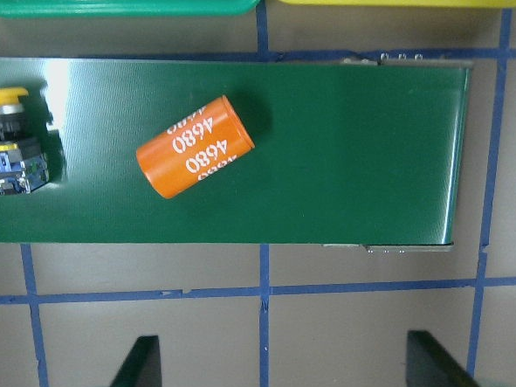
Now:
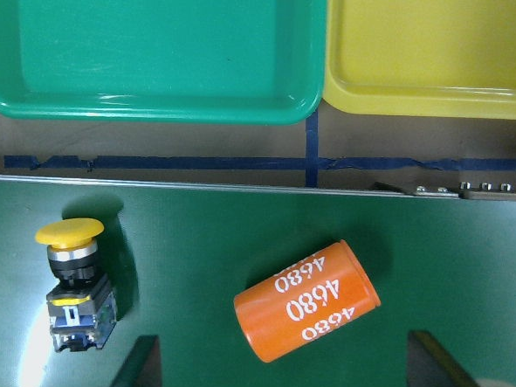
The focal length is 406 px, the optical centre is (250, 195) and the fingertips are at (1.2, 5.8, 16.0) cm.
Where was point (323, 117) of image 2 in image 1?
[272, 13]
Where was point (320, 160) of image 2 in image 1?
[270, 53]
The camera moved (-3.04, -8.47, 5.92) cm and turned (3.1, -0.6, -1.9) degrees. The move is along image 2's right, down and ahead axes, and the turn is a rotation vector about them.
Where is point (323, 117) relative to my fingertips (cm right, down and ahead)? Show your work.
In image 1: (272, 13)
Lens distortion: small
Without the rotation = (272, 13) rotated by (-3.1, 0.6, 1.9) degrees = (281, 40)
Parallax in y = 40 - 117 = -77 px
Pixels from centre = 40 - 195 = -155 px
Depth = (focal length * move down - pixels from centre * move ahead) / parallax = (406 * (-8.47) - (-155) * 5.92) / (-77) = (-3438.82 - (-917.6)) / (-77) = -2521.22 / (-77) = 32.7 cm
Right of the camera = (x - centre x) * depth / focal length = (323 - 250) * 32.7 / 406 = 5.9 cm
Down from the camera = (y - centre y) * depth / focal length = (117 - 195) * 32.7 / 406 = -6.3 cm
Offset = (right, down, depth) - fingertips = (5.9, -6.3, 32.7) - (1.2, 5.8, 16.0) = (4.7, -12.1, 16.7) cm
Between the fingers? no
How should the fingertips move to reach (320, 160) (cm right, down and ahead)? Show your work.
In image 1: (270, 53)
Lens distortion: small
Without the rotation = (270, 53) rotated by (-3.1, 0.6, 1.9) degrees = (278, 78)
Parallax in y = 78 - 160 = -82 px
Pixels from centre = 78 - 195 = -117 px
Depth = (focal length * move down - pixels from centre * move ahead) / parallax = (406 * (-8.47) - (-117) * 5.92) / (-82) = (-3438.82 - (-692.64)) / (-82) = -2746.18 / (-82) = 33.5 cm
Right of the camera = (x - centre x) * depth / focal length = (320 - 250) * 33.5 / 406 = 5.8 cm
Down from the camera = (y - centre y) * depth / focal length = (160 - 195) * 33.5 / 406 = -2.9 cm
Offset = (right, down, depth) - fingertips = (5.8, -2.9, 33.5) - (1.2, 5.8, 16.0) = (4.6, -8.7, 17.5) cm
Between the fingers? no
